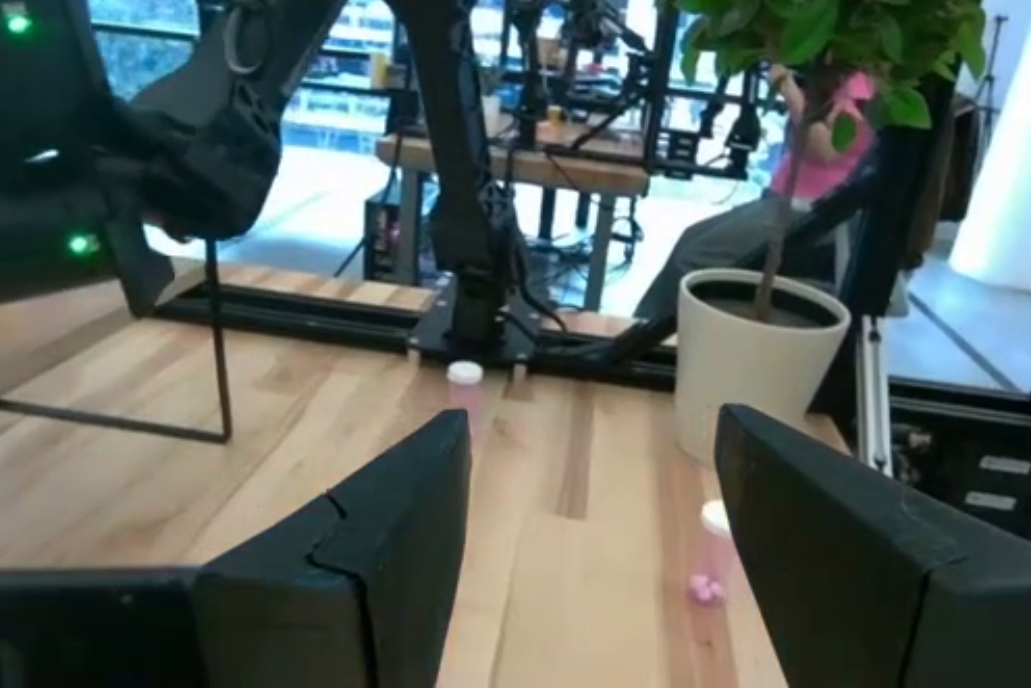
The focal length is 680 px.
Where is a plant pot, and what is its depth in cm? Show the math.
Pixel: (753, 364)
Endpoints: (678, 366), (826, 370)
Size in pixels = √((826 − 678)² + (370 − 366)²) = 148 px
Actual size ≈ 11.3 cm
Distance from the camera = focal length × actual size ÷ size in pixels = 680 × 11.3 ÷ 148 = 51.9 cm
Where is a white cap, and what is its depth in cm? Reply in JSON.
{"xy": [466, 373], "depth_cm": 54.2}
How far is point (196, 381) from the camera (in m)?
0.598
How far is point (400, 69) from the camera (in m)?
3.774
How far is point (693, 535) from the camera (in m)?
0.476
